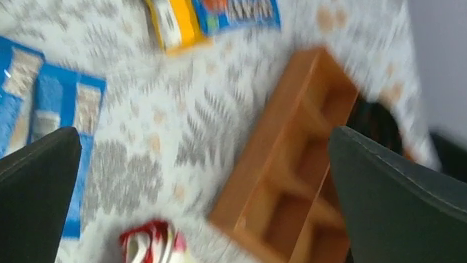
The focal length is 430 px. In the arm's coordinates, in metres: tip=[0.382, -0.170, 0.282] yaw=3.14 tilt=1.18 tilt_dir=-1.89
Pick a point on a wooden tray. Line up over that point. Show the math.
Wooden tray: at (276, 211)
Going straight down, the gripper lands at: (15, 149)
Error right in the image ≈ 0.300 m
Error up in the image ≈ -0.069 m
Image right, in the arm's axes = (cos(yaw), sin(yaw)) = (cos(3.14), sin(3.14)) = (-1.000, 0.002)
Image up, in the arm's axes = (-sin(yaw), cos(yaw)) = (-0.002, -1.000)
Move = error right × image right + error up × image up = 0.300 × (-1.000, 0.002) + (-0.069) × (-0.002, -1.000) = (-0.300, 0.070) m
Goal = tip + move = (0.382, -0.170) + (-0.300, 0.070) = (0.082, -0.100) m
Distance to move = √((-0.300)² + 0.070²) = 0.308 m
Lined up to begin with (within 0.02 m)? 0.308 ≥ 0.02, so no
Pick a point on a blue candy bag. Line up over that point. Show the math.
Blue candy bag: at (235, 6)
Going straight down, the gripper lands at: (15, 149)
Error right in the image ≈ 0.220 m
Error up in the image ≈ 0.167 m
Image right, in the arm's axes = (cos(yaw), sin(yaw)) = (cos(3.14), sin(3.14)) = (-1.000, 0.002)
Image up, in the arm's axes = (-sin(yaw), cos(yaw)) = (-0.002, -1.000)
Move = error right × image right + error up × image up = 0.220 × (-1.000, 0.002) + 0.167 × (-0.002, -1.000) = (-0.220, -0.167) m
Goal = tip + move = (0.382, -0.170) + (-0.220, -0.167) = (0.162, -0.337) m
Distance to move = √((-0.220)² + (-0.167)²) = 0.276 m
Lined up to begin with (within 0.02 m)? 0.276 ≥ 0.02, so no
